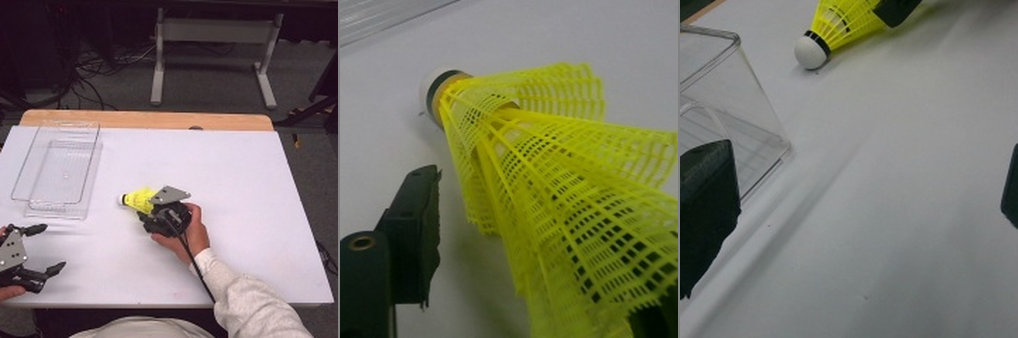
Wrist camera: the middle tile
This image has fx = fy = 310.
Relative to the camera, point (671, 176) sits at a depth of 0.151 m.
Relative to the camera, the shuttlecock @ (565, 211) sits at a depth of 0.076 m.
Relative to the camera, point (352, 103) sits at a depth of 0.153 m.
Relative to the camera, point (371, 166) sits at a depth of 0.131 m.
